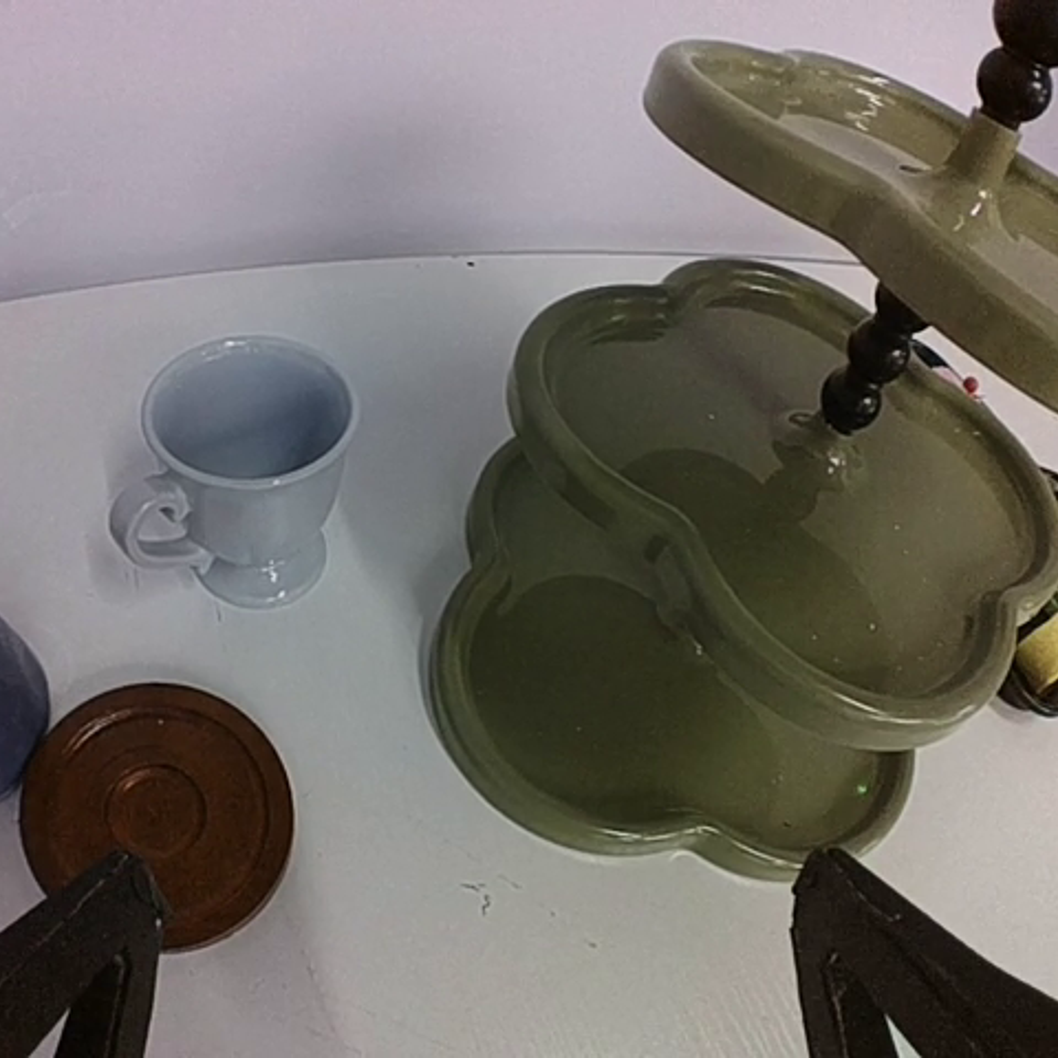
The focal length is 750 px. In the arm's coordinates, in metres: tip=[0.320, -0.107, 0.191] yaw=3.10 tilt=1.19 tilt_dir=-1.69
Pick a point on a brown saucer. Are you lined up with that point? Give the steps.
Brown saucer: pixel (157, 805)
Spot straight below the gripper: (373, 1006)
Error right in the picture ≈ -0.090 m
Error up in the picture ≈ 0.066 m
Picture right, in the arm's axes = (cos(yaw), sin(yaw)) = (cos(3.10), sin(3.10)) = (-0.999, 0.042)
Picture up, in the arm's axes = (-sin(yaw), cos(yaw)) = (-0.042, -0.999)
Move = error right * picture right + error up * picture up = -0.090 * (-0.999, 0.042) + 0.066 * (-0.042, -0.999) = (0.087, -0.070) m
Goal = tip + move = (0.320, -0.107) + (0.087, -0.070) = (0.407, -0.177) m
Length of the move = sqrt(0.087^2 + (-0.070)^2) = 0.112 m
Lined up (within 0.02 m)? 0.112 >= 0.02, so no
